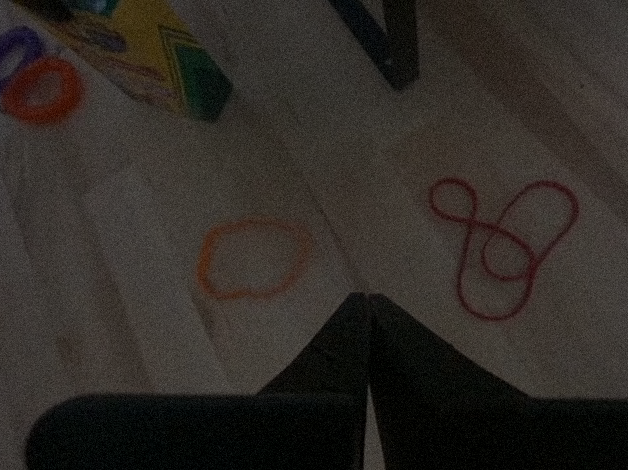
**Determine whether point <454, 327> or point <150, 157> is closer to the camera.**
Point <454, 327>.

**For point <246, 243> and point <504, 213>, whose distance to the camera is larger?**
Point <246, 243>.

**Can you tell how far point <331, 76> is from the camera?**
~25.7 cm.

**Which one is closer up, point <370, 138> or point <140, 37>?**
Point <140, 37>.

